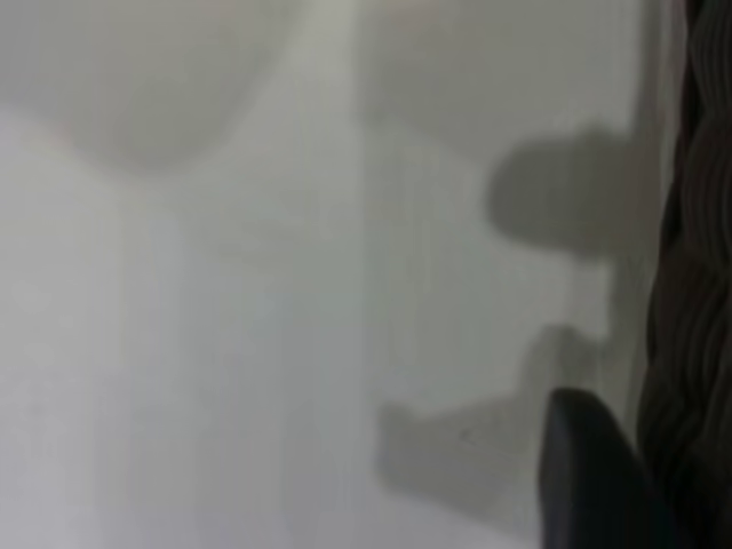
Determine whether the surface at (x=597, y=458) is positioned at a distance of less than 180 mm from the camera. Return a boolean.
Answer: True
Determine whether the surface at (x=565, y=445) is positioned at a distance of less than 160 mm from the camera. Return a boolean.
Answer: True
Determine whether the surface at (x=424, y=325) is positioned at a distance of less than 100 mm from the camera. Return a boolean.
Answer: False
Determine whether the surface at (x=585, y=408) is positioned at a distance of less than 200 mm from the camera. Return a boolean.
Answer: True
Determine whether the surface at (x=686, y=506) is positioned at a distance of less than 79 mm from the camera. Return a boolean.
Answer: False
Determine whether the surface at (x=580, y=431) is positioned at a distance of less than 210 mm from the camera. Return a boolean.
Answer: True
